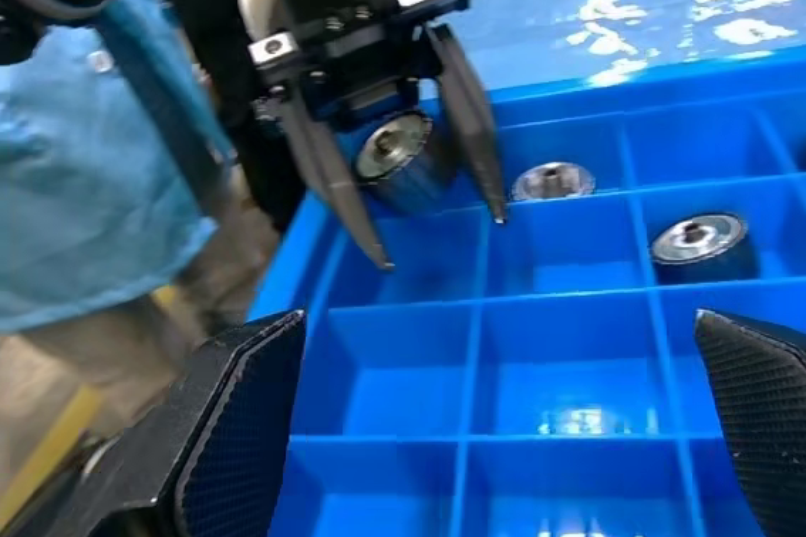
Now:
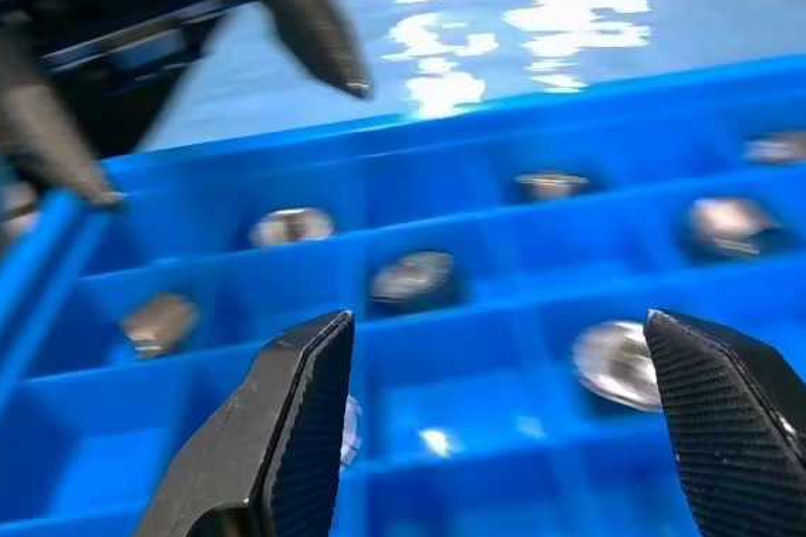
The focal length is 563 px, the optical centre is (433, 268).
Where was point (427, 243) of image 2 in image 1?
[713, 206]
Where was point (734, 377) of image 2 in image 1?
on the gripper
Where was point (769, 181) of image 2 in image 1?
out of view
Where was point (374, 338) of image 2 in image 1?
[670, 303]
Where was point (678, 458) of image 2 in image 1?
on the gripper
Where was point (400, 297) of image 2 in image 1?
[687, 262]
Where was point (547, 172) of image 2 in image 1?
out of view
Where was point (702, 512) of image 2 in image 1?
on the gripper
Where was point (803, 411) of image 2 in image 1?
on the gripper
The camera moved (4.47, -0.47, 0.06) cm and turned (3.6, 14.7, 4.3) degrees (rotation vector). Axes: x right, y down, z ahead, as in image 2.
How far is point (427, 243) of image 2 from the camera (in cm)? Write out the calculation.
Same point in image 1: (713, 206)
Lens distortion: small
With the camera's turn undone = (713, 206) rotated by (-3.6, -14.7, -4.3) degrees = (546, 232)
Disparity in x = 546 − 427 = 119 px
Pixels from centre = 546 − 433 = 113 px
Depth = (focal length × move right − pixels from centre × move ahead) ÷ disparity = (563 × 4.47 − 113 × 0.06) ÷ 119 = (2516.61 − 6.78) ÷ 119 = 2509.83 ÷ 119 = 21.1 cm
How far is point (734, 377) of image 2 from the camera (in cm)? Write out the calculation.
Same point in image 1: it moves with the camera, so can't triangulate
Estimated depth ≈ 7.5 cm
